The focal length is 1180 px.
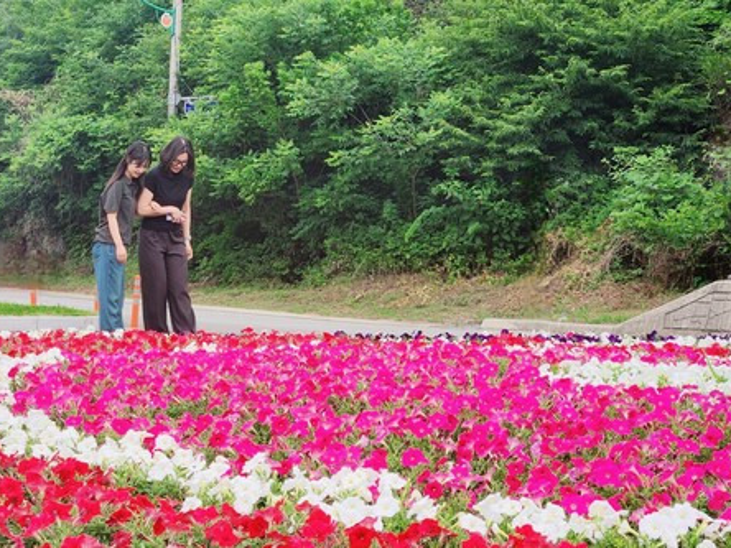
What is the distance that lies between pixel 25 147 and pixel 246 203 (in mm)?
11604

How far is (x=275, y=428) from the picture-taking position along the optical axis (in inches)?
199

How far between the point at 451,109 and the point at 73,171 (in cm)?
1499

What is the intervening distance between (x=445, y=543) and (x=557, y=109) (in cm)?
1772

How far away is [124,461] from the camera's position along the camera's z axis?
4.38 m

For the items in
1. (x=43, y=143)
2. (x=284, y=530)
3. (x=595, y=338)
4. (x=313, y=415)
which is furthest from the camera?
(x=43, y=143)

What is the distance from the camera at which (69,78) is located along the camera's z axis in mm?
34922

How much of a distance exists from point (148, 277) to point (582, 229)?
1132 centimetres

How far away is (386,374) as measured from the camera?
22.8 feet

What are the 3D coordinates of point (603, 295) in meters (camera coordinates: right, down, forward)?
(3.65, 0.33, 18.29)

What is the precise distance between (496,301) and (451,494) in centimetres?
1557

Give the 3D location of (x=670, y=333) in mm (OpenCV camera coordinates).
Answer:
(3554, 690, 13905)

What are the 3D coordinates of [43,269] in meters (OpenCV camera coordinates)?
(-9.61, -0.15, 34.92)

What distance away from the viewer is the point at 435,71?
23.0 metres

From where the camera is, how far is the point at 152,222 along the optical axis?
989cm

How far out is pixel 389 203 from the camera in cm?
2323

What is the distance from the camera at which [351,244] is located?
78.4 feet

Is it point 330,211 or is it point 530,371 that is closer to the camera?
point 530,371

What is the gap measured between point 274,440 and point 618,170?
15.8m

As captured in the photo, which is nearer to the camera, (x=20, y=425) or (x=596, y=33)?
(x=20, y=425)

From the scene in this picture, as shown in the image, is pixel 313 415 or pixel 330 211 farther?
pixel 330 211

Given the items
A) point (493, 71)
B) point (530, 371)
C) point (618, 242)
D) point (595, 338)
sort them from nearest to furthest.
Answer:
point (530, 371) → point (595, 338) → point (618, 242) → point (493, 71)

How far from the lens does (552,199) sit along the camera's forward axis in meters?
20.5
